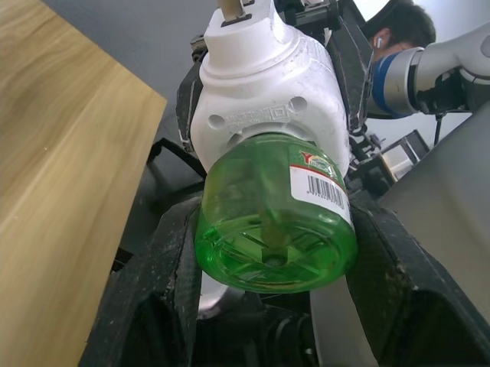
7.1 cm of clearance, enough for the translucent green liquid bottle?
Yep.
